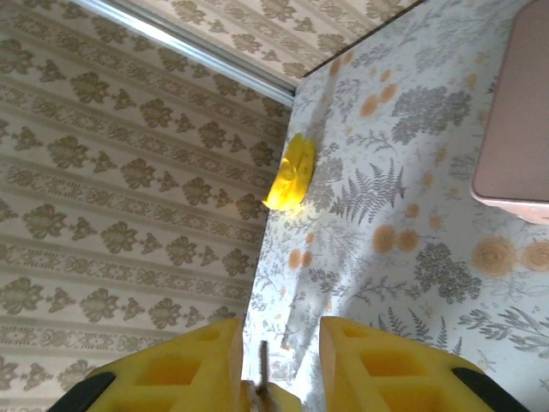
> The pink picture box near [520, 112] is how far from the camera? Tell me briefly.
The pink picture box near [520, 112] sits about 0.266 meters away.
> Kindly provide the distance between the pink picture box near [520, 112] and pixel [473, 138]. Tell me briefly.
Somewhere around 0.128 meters.
> depth from camera for pixel [280, 74]
Tell me briefly.
Around 0.849 meters.
> Pixel [294, 303] closer than 0.78 meters to the lens?
yes
> What's the camera depth reading for pixel [32, 113]? Tell me briefly.
Roughly 0.633 meters from the viewpoint.
> Is pixel [129, 213] further back in the scene than pixel [473, 138]?
yes
> Looking at this photo, would you say pixel [521, 102] is nearer to the camera than pixel [323, 267]?
yes
